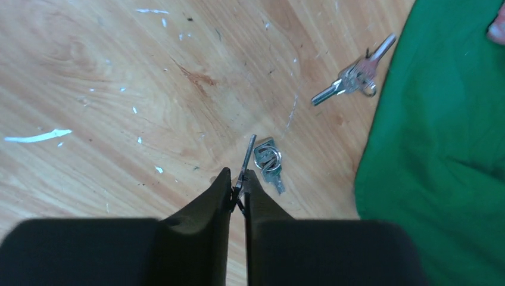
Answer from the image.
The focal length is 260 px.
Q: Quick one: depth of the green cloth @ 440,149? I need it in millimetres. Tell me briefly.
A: Along the camera's viewing axis, the green cloth @ 440,149 is 234 millimetres out.
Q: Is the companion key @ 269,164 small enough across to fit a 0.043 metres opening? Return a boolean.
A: true
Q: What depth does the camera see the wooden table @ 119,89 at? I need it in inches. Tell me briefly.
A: The wooden table @ 119,89 has a depth from the camera of 6 inches.
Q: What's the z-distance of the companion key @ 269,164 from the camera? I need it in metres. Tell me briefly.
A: The companion key @ 269,164 lies at roughly 0.20 metres from the camera.
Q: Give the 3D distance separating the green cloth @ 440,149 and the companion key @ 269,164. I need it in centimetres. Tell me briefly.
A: The companion key @ 269,164 lies at a distance from the green cloth @ 440,149 of about 16 centimetres.
